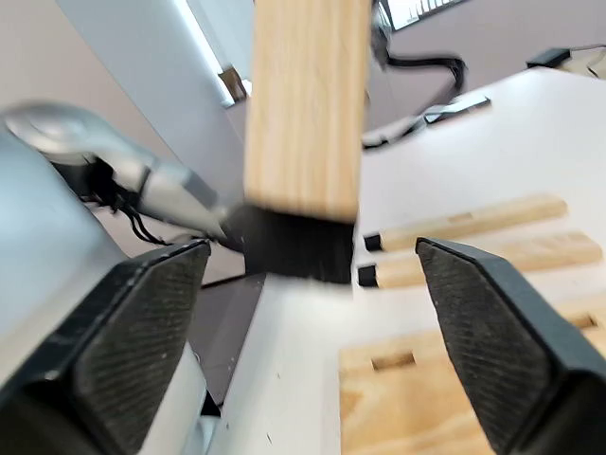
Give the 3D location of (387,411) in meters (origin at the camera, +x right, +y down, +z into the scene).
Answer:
(0.061, 0.142, 0.231)

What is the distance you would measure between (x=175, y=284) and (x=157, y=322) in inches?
0.45

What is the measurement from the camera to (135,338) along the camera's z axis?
6.2 cm

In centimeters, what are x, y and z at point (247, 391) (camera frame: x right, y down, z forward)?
(-7.2, 17.9, 32.7)

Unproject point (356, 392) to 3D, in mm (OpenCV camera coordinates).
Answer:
(40, 140, 254)

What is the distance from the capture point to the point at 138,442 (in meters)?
0.064

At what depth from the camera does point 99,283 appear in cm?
6.5

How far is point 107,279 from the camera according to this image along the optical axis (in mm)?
67

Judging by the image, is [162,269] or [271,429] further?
[271,429]

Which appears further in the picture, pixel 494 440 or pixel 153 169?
pixel 153 169

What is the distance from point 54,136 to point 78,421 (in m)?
0.297

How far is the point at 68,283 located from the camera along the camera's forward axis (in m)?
0.194

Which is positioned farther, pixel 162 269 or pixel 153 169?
pixel 153 169

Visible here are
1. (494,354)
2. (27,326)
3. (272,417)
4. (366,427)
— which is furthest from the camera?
(272,417)

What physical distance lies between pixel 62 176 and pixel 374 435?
1.099ft

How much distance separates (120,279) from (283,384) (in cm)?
29.3

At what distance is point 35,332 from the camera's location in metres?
0.172

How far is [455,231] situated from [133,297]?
1.357 ft

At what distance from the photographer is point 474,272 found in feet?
0.229

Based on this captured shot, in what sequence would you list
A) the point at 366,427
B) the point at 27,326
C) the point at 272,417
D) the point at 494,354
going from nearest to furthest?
the point at 494,354
the point at 27,326
the point at 366,427
the point at 272,417

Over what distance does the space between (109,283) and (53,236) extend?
189 millimetres

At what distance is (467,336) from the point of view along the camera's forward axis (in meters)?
0.074

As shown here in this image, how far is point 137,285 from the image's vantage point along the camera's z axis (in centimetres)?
6.4
